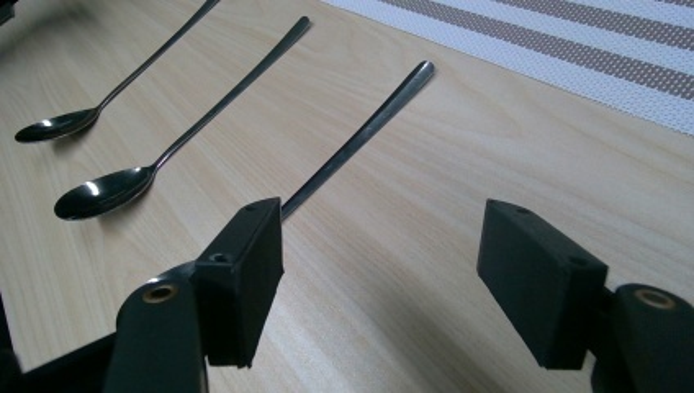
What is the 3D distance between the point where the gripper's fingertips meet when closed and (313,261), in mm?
50

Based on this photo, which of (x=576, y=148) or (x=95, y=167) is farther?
(x=95, y=167)

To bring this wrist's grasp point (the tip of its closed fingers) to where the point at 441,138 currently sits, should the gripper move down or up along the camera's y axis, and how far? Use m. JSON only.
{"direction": "up", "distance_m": 0.032}

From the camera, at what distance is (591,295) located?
0.07 metres

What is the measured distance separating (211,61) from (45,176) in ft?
0.47

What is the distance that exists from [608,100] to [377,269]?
0.12 metres

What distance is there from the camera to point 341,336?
5.27 inches

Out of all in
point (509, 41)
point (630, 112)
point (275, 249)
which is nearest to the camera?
point (275, 249)

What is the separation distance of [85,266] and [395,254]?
0.562ft

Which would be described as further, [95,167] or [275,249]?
[95,167]

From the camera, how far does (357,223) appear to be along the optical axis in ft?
0.50

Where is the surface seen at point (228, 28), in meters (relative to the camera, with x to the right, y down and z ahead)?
(-0.086, -0.122, 0.258)

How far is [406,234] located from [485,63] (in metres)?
0.09

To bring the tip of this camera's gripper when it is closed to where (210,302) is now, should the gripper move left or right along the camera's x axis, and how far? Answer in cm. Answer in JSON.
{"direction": "left", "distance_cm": 3.5}

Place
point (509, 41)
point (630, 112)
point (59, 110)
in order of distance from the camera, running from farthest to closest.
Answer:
point (59, 110)
point (509, 41)
point (630, 112)

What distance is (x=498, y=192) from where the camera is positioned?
5.50 inches

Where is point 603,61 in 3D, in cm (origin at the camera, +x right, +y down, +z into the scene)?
(11.0, -5.8, 15.1)

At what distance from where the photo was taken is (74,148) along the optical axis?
25.1 cm

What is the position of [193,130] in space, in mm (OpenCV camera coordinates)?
(-93, -40, 216)

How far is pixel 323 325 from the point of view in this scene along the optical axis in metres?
0.14

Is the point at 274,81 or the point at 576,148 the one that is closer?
the point at 576,148

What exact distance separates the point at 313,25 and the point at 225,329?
20.8 centimetres

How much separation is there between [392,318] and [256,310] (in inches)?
2.65

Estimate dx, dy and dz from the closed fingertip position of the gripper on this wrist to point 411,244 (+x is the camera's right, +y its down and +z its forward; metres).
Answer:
(0.017, 0.013, 0.029)

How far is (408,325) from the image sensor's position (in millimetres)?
128

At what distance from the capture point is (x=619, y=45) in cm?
15.2

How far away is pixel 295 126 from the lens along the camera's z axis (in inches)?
7.52
